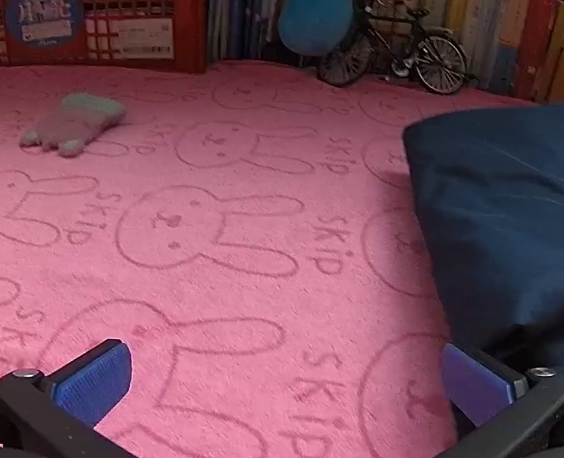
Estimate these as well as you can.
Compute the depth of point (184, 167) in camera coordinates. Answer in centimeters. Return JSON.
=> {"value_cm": 31.7}
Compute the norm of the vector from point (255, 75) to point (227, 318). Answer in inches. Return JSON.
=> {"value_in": 12.3}
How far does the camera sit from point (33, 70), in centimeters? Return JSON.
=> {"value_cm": 45.2}
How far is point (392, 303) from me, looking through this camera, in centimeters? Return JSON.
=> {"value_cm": 23.2}
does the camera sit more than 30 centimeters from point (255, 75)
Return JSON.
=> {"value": true}
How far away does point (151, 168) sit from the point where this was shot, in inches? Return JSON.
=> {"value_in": 12.3}
